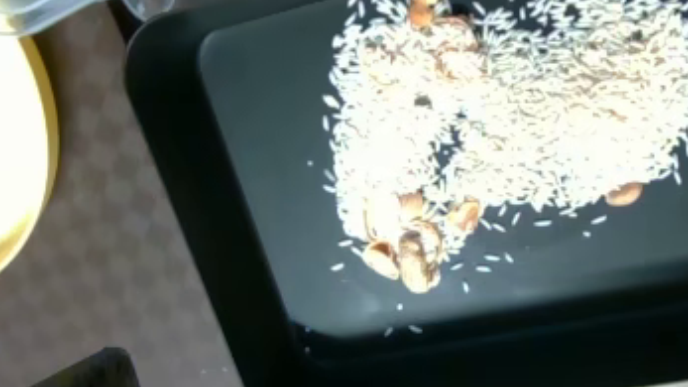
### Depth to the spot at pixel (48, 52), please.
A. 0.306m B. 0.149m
A.

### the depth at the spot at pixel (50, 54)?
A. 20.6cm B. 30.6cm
B.

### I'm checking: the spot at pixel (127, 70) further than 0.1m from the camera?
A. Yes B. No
A.

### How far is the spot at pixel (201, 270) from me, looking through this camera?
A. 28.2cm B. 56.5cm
A.

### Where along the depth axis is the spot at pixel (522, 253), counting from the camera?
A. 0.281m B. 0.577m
A.

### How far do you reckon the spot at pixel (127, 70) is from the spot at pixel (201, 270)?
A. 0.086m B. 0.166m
A.

